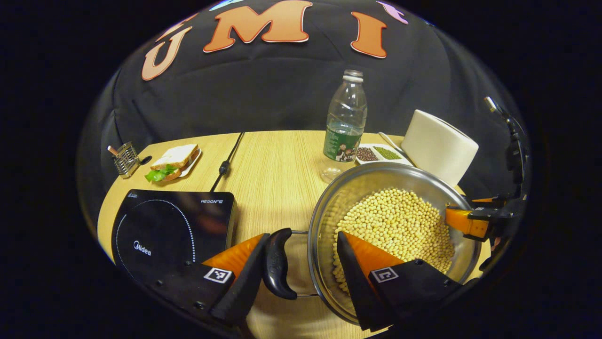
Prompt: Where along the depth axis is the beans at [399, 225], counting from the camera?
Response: 178 mm

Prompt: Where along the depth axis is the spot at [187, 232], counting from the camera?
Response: 127 mm

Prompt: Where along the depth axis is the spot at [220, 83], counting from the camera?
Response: 364 mm

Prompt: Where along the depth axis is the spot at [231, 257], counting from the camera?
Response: 89 mm

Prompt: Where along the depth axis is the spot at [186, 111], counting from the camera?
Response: 407 mm

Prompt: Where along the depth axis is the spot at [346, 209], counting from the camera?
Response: 205 mm

